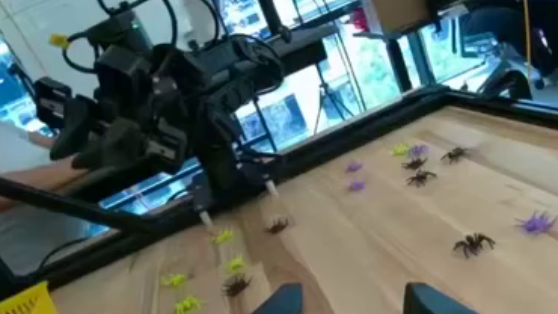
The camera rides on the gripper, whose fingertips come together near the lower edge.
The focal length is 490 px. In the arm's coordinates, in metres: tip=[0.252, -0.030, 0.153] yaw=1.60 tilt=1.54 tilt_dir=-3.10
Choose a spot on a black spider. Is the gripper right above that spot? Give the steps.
Black spider: pixel (472, 243)
Spot straight below the gripper: below the image
Offset right in the image ≈ 0.072 m
Offset up in the image ≈ 0.286 m
Image right, in the arm's axes = (cos(yaw), sin(yaw)) = (cos(1.60), sin(1.60)) = (-0.029, 1.000)
Image up, in the arm's axes = (-sin(yaw), cos(yaw)) = (-1.000, -0.029)
Move = offset right * image right + offset up * image up = 0.072 * (-0.029, 1.000) + 0.286 * (-1.000, -0.029) = (-0.288, 0.064) m
Target = tip + move = (0.252, -0.030) + (-0.288, 0.064) = (-0.036, 0.034) m
Length of the move = sqrt((-0.288)^2 + 0.064^2) = 0.295 m
Lined up (within 0.02 m)? 0.295 >= 0.02, so no
